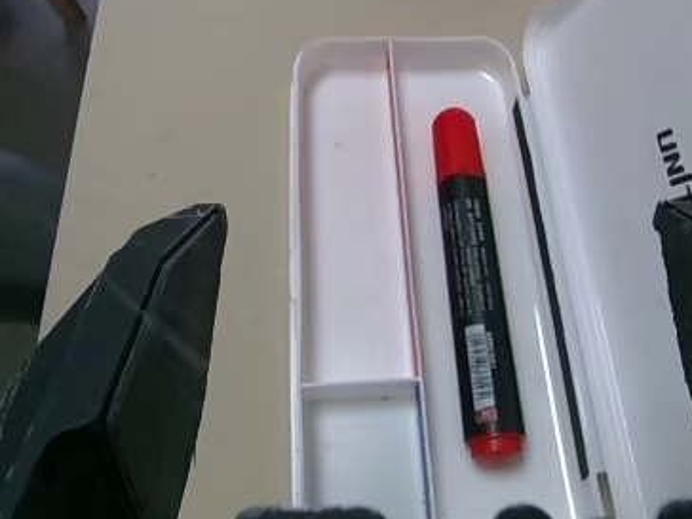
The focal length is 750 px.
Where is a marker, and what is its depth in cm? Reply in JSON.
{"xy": [495, 434], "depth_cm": 21.5}
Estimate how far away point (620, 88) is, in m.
0.247
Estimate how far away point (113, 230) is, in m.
0.253
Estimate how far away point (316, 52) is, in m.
0.290
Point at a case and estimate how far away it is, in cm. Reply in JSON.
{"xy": [658, 94], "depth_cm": 23.0}
